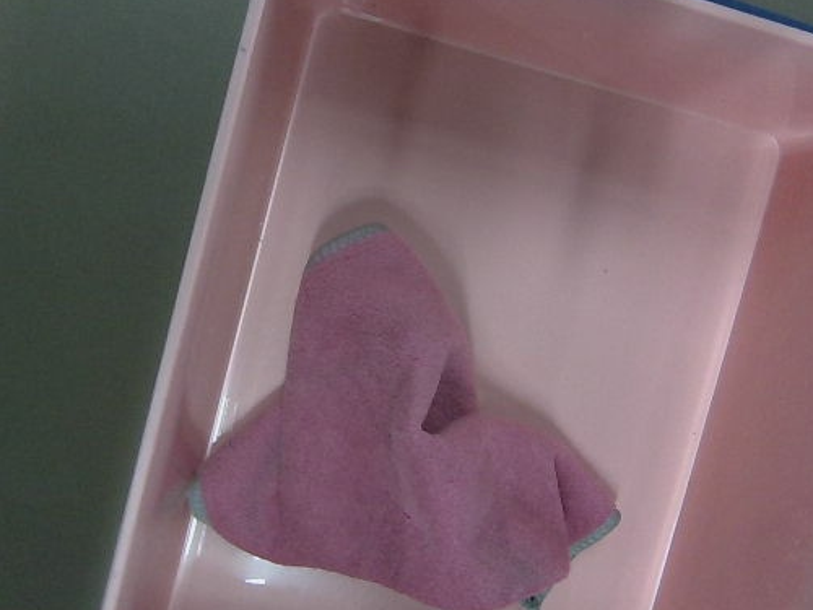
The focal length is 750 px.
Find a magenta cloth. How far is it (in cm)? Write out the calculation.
Location: (369, 474)
Edge pixels: (267, 557), (474, 386)
Apparent size = √((474 - 267)² + (557 - 386)²) = 268 px
Actual size ≈ 11.1 cm
Depth = focal length × actual size / apparent size = 750 × 11.1 / 268 = 31.1 cm
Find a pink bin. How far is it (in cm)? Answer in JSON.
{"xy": [662, 191], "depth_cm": 34.5}
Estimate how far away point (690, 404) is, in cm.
35.4
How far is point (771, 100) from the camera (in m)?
0.308
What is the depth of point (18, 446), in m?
0.329
